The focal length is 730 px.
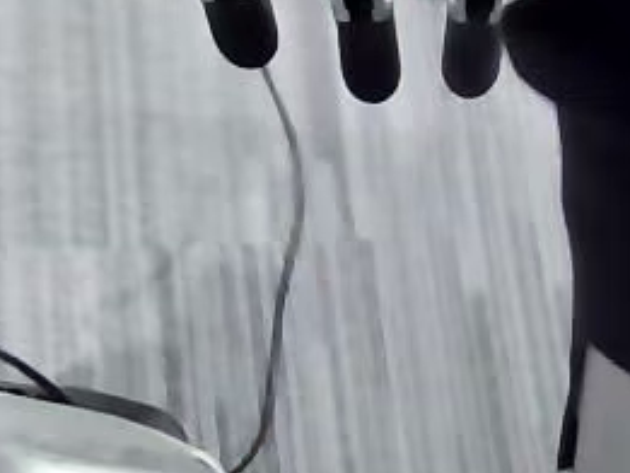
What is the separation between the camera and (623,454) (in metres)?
0.086

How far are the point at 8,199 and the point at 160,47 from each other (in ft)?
0.562

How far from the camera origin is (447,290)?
727mm

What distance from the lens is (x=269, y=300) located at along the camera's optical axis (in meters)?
0.672

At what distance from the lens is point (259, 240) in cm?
67.6

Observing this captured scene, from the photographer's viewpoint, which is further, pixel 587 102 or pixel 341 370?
pixel 341 370

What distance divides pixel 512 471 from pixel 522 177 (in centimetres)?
30.8

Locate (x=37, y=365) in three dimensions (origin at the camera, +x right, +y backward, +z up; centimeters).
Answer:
(-19.4, -60.8, -9.2)

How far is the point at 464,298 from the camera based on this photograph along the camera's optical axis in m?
0.731

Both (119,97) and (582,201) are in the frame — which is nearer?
(582,201)

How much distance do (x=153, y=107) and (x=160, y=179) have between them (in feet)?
0.206

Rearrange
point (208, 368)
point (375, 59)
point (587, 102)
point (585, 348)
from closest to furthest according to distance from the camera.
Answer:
point (587, 102) < point (585, 348) < point (375, 59) < point (208, 368)

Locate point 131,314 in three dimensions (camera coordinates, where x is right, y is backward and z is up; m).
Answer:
(-0.138, -0.635, -0.060)

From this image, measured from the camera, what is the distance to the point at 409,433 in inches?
27.26

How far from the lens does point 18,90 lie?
0.634 metres

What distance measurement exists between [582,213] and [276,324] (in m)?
0.599

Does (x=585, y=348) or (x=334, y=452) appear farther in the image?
(x=334, y=452)

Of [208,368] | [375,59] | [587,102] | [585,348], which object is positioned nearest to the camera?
[587,102]

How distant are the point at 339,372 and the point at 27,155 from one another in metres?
0.304

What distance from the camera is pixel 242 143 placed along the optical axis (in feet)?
2.247

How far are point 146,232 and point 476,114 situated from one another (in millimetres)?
350

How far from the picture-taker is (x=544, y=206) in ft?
2.558

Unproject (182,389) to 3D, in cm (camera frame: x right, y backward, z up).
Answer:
(-10.1, -63.9, -12.2)
